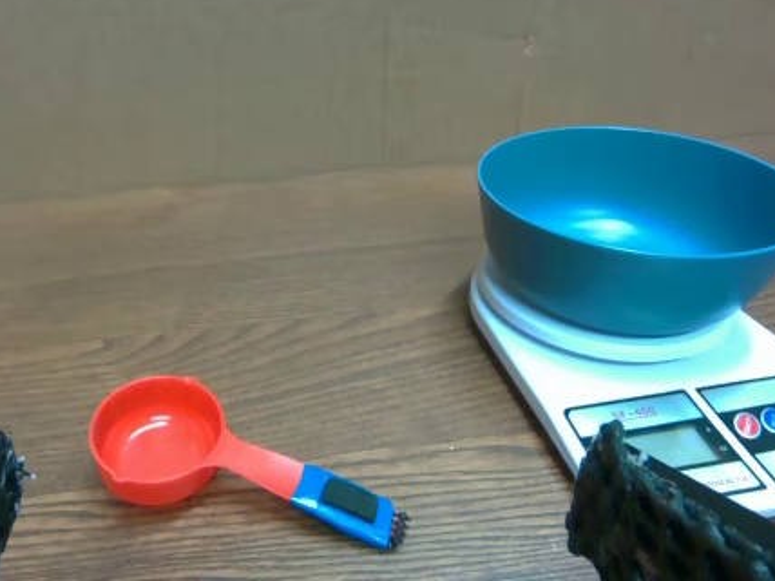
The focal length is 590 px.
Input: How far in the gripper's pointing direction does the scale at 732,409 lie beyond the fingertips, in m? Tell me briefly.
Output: About 0.156 meters.
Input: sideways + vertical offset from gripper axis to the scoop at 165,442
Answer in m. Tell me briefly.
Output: Go 0.071 meters to the left and 0.144 meters down.
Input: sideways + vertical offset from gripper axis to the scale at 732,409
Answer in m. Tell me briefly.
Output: Shift 0.211 meters to the right and 0.123 meters down.
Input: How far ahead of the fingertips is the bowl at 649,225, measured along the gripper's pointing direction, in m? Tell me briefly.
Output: 0.290 meters or so.
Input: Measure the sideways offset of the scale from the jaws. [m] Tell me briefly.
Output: 0.211 meters to the right, approximately.
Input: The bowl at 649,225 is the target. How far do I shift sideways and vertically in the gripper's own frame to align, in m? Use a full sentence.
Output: The gripper should go 0.228 meters to the right and 0.081 meters down.
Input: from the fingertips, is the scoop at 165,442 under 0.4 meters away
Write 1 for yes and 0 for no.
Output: 1
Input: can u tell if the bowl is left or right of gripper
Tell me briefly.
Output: It's right for the bowl.
